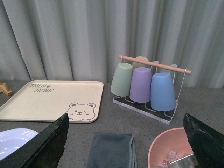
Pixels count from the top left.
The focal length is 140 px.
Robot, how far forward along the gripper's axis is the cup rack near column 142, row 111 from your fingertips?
32.0 centimeters
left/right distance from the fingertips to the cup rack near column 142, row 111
Right 10.2 centimeters
